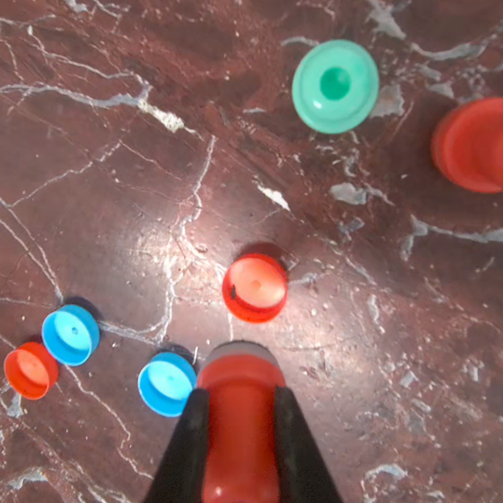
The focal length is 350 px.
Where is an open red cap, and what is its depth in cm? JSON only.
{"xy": [254, 287], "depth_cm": 14.2}
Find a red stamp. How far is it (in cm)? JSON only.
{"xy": [239, 439], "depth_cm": 7.7}
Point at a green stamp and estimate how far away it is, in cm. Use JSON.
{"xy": [334, 85], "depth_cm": 8.9}
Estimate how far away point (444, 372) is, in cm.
13.7
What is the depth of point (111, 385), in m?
0.18
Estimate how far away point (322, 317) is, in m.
0.14
